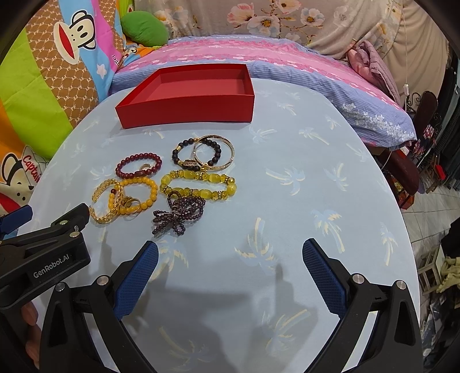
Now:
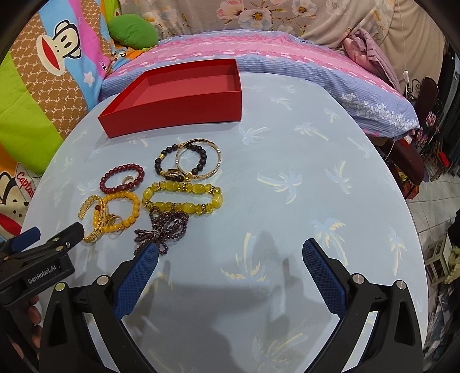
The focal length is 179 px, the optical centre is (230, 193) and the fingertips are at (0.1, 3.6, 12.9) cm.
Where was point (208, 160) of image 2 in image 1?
[222, 154]
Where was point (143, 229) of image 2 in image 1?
[163, 211]
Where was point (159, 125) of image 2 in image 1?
[174, 120]
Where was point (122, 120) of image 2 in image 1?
[138, 113]
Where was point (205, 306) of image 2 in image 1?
[219, 283]
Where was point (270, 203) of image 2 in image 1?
[277, 194]
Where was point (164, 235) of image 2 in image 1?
[182, 216]
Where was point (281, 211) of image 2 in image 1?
[286, 201]
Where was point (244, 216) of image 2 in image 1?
[254, 203]
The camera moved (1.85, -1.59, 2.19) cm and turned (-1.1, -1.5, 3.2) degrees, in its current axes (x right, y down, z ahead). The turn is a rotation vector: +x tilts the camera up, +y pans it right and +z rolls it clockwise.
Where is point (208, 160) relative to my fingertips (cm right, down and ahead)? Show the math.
In image 1: (222, 154)
Lens distortion: small
With the camera's turn undone = (222, 154) rotated by (1.1, 1.5, -3.2) degrees = (224, 151)
Parallax in x = 224 - 208 = 16 px
Pixels from centre = 224 - 230 = -6 px
Depth = (focal length × move right - pixels from centre × move ahead) / parallax = (179 × 1.85 - (-6) × 2.19) / 16 = (331.15 - (-13.14)) / 16 = 344.29 / 16 = 21.5 cm
Right of the camera ≈ -2.8 cm
Down from the camera ≈ -4.0 cm
From the fingertips = (right, down, depth) - fingertips = (-2.8, -4.0, 21.5) - (0.1, 3.6, 12.9) = (-2.9, -7.6, 8.6) cm
Between the fingers? no
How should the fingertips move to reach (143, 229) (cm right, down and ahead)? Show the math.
In image 1: (163, 211)
Lens distortion: too large to triangulate
Estimated depth ≈ 15.0 cm
Right of the camera ≈ -8.1 cm
Down from the camera ≈ 3.4 cm
From the fingertips = (right, down, depth) - fingertips = (-8.1, 3.4, 15.0) - (0.1, 3.6, 12.9) = (-8.2, -0.2, 2.1) cm
Between the fingers? no
